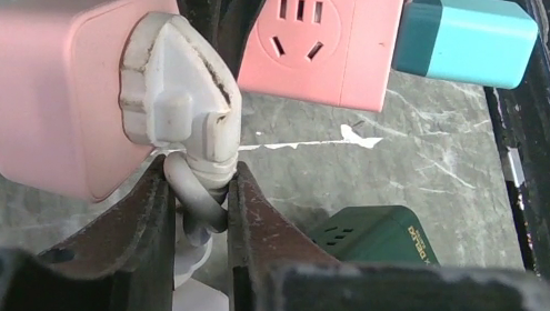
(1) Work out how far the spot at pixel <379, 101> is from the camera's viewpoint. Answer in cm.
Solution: About 18.0 centimetres
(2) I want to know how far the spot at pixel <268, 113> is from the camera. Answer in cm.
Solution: About 30.8 centimetres
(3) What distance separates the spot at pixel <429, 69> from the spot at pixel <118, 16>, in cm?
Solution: About 11.9 centimetres
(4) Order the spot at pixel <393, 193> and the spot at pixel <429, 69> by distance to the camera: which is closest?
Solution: The spot at pixel <429, 69>
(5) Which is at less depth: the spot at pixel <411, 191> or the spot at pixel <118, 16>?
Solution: The spot at pixel <118, 16>
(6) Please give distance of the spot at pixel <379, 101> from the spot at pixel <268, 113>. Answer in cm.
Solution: About 13.5 centimetres
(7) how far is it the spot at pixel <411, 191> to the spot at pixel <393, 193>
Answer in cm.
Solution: About 1.5 centimetres
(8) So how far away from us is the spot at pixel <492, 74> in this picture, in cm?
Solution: About 17.6 centimetres
